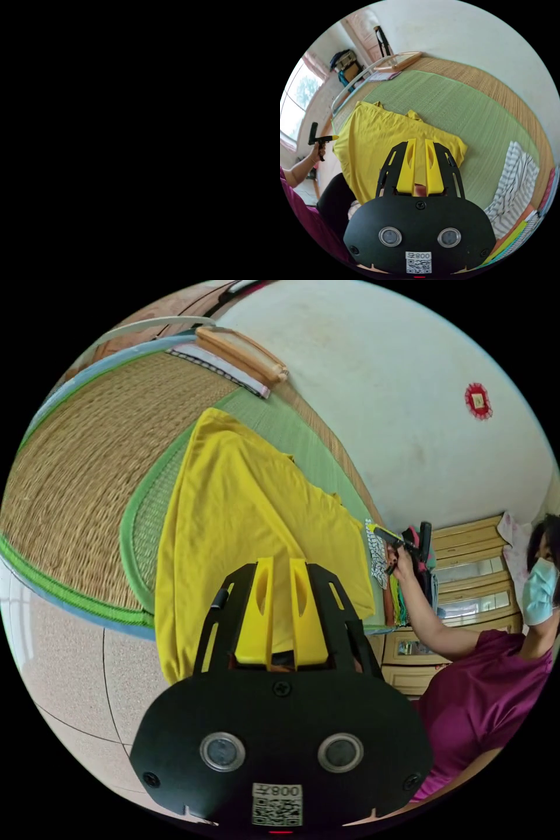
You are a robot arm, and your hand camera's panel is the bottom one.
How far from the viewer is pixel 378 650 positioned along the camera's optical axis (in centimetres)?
159.2

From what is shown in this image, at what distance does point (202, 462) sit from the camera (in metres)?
0.206

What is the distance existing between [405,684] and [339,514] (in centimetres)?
209.6

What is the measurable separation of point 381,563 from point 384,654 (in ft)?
4.795

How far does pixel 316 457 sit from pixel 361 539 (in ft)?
1.335

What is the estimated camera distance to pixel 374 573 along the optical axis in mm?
834

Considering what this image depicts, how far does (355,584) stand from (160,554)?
582 millimetres

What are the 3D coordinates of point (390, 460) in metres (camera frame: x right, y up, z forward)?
(0.803, 0.779, 0.926)

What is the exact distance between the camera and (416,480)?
1.006 metres

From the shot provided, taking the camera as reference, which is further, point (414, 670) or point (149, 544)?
point (414, 670)

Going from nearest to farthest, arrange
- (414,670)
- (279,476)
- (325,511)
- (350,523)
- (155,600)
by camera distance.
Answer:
(155,600) < (279,476) < (325,511) < (350,523) < (414,670)

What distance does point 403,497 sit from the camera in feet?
4.016

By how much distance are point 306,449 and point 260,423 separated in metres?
0.227

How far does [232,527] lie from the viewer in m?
0.226

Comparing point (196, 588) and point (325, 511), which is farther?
point (325, 511)

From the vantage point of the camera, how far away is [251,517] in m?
0.251

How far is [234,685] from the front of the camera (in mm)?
47

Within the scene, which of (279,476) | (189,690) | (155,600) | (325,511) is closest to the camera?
(189,690)

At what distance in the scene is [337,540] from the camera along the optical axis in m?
0.511

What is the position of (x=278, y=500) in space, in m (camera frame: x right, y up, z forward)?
(-0.010, 0.128, 0.310)

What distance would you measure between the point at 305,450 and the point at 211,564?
0.545m

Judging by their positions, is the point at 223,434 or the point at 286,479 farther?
the point at 286,479

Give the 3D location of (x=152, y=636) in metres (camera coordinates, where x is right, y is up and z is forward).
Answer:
(-0.167, -0.091, 0.156)
